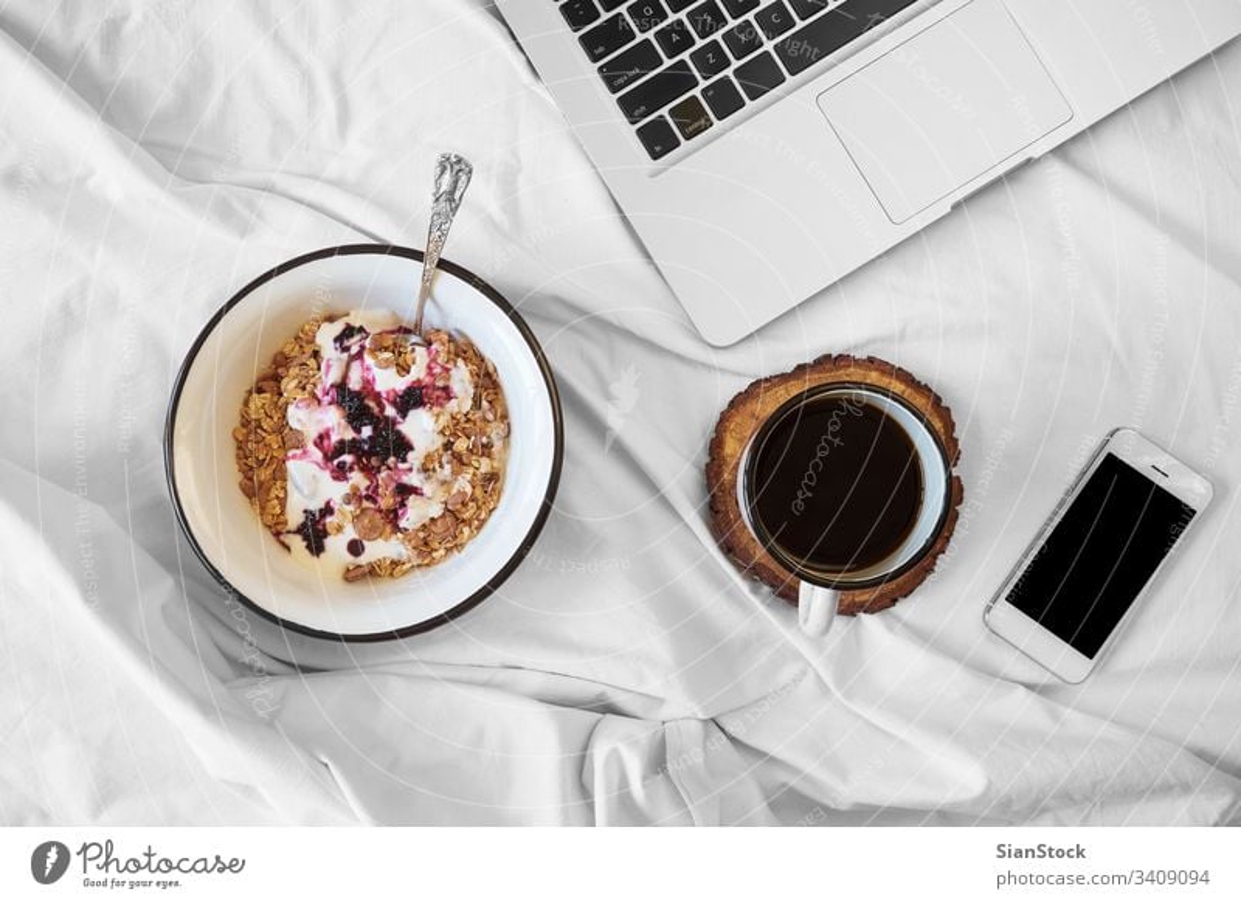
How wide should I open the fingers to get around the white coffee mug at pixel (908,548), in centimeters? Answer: 10 cm
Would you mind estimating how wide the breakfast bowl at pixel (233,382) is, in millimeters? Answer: 189 mm
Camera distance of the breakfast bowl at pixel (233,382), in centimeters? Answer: 71 cm
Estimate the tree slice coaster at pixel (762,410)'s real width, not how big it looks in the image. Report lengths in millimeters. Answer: 128 mm
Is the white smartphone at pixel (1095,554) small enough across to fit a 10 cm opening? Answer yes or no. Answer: Yes
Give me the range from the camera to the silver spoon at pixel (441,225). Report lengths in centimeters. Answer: 71 cm
